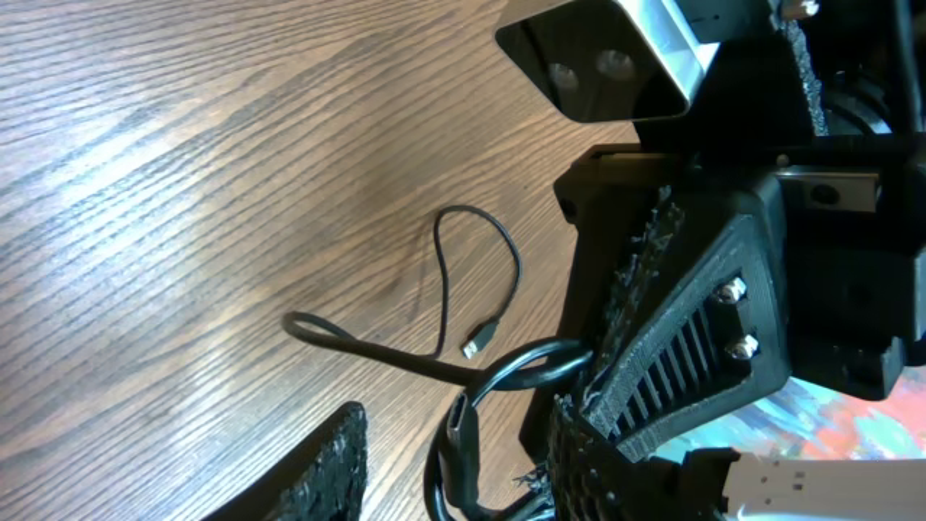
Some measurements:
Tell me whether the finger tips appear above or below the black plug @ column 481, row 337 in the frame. below
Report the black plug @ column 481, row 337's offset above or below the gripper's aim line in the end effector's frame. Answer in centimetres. down 17.6 centimetres
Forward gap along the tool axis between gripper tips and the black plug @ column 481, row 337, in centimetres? 27.9 centimetres
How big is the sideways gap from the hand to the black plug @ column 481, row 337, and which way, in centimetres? right 1.5 centimetres
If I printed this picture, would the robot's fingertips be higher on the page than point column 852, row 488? yes
